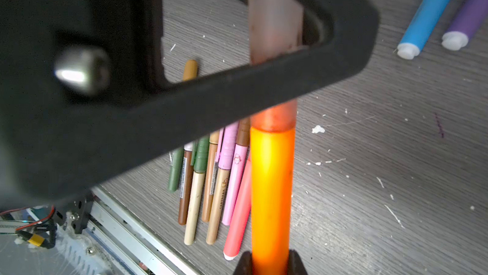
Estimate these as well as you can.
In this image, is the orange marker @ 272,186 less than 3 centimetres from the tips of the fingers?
No
